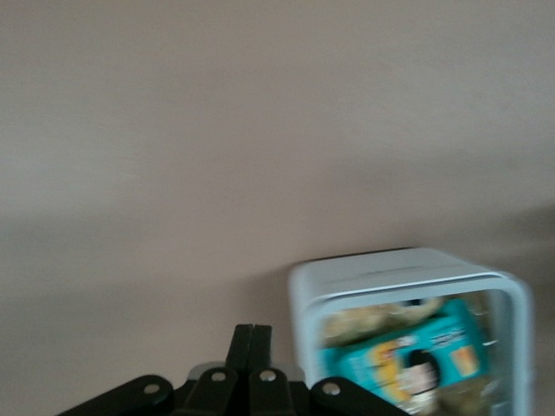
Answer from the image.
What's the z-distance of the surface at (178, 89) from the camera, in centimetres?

33.1 centimetres.

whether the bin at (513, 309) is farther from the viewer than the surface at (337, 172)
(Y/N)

N.

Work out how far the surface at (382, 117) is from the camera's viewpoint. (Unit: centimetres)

34.3 centimetres.

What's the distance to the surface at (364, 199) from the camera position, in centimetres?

35.1 centimetres.

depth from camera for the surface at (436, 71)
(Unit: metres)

0.342 metres.

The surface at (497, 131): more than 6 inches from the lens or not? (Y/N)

Y.

